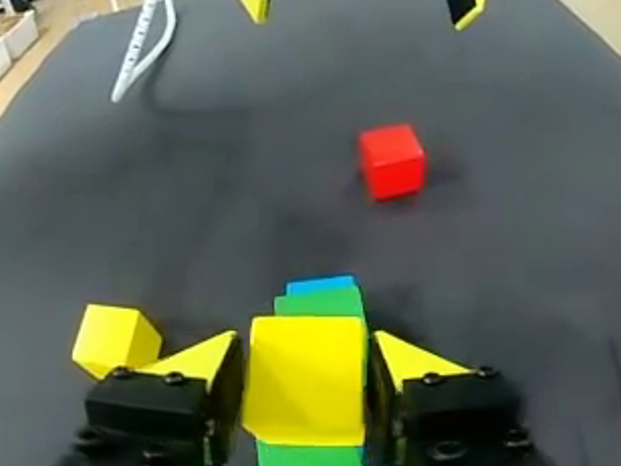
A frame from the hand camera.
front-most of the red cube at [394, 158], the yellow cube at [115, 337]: yellow cube
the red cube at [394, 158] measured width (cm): 4
